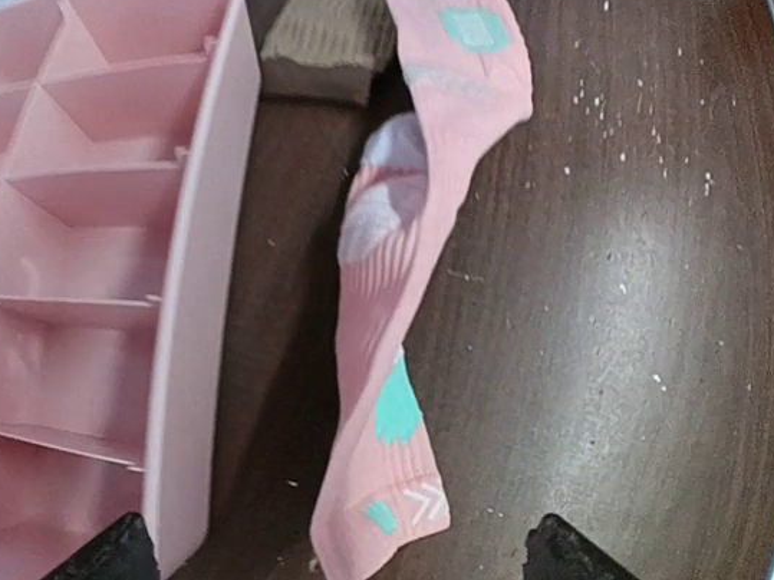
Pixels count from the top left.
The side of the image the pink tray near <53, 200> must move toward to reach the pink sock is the right.
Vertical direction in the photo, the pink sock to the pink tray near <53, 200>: down.
